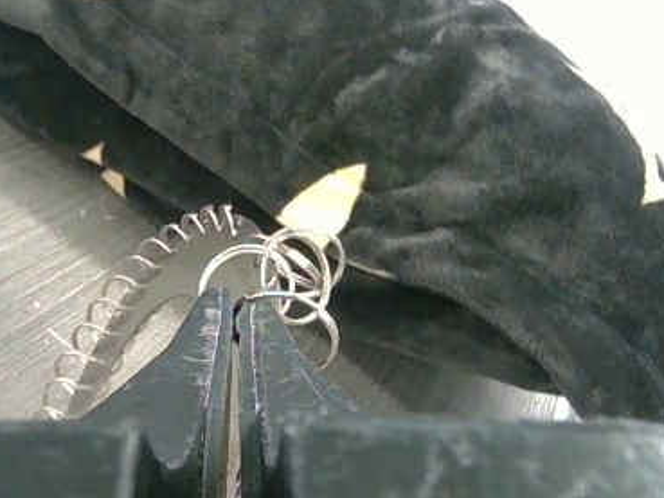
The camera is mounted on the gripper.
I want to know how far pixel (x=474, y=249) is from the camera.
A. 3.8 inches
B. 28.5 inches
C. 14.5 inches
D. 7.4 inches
C
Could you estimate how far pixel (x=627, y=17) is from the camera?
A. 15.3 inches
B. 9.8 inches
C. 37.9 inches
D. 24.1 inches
D
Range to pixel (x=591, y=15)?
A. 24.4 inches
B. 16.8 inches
A
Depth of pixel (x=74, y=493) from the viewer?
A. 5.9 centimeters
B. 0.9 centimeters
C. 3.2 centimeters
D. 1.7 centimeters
C
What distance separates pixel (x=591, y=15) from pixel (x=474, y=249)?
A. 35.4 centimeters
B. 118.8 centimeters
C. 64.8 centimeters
A
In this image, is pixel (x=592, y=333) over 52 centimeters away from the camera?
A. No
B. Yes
A
